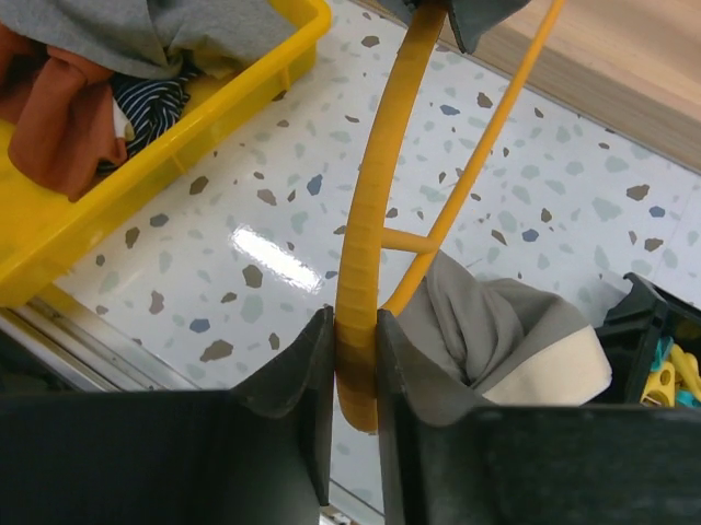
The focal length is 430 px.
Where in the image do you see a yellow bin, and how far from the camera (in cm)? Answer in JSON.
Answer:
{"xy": [218, 103], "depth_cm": 33.3}

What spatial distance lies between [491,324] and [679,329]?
17.2 centimetres

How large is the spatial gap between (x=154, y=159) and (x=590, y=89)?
389mm

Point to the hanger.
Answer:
[377,218]

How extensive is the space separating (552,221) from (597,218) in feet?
0.148

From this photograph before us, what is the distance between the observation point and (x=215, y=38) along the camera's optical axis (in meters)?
0.348

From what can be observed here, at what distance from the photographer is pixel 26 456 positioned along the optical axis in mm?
31

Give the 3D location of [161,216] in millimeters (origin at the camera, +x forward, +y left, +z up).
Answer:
(370, 170, 46)

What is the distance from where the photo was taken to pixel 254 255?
0.366 meters

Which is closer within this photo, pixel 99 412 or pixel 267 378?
pixel 99 412

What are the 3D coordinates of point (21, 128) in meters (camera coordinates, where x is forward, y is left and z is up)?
(0.328, 0.260, 0.109)

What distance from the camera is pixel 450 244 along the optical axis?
1.253 feet

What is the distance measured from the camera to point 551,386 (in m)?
0.278

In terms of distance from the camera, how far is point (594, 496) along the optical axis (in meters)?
0.029

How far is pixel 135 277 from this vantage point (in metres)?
0.354

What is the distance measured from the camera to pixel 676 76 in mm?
447

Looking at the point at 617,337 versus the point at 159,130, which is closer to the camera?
the point at 617,337

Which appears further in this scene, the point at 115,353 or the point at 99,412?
the point at 115,353

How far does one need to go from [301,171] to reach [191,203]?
10.1 centimetres
